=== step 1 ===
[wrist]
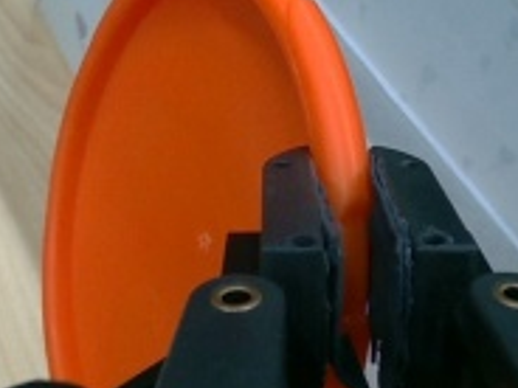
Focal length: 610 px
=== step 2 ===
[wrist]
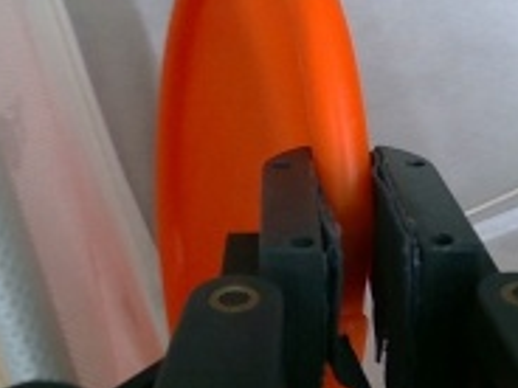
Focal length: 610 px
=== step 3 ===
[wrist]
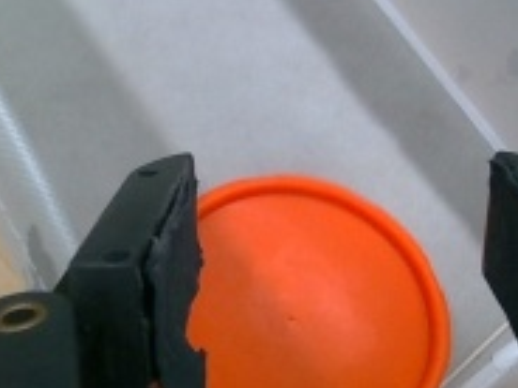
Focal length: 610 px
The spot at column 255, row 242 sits 0.269 meters from the camera.
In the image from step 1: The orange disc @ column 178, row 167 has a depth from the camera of 0.196 meters.
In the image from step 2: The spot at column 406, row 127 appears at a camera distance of 0.269 meters.
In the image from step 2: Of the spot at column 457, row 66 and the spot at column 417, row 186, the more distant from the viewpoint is the spot at column 457, row 66.
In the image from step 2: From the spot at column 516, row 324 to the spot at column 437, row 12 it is 0.225 meters.
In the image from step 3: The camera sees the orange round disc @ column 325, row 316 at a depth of 0.262 meters.
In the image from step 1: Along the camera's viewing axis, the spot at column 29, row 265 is 0.408 meters out.
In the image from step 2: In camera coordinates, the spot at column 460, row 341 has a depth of 0.079 meters.
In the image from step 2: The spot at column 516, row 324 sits 0.065 meters from the camera.
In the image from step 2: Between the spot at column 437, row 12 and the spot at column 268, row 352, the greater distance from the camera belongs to the spot at column 437, row 12.
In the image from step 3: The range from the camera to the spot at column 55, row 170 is 0.320 meters.
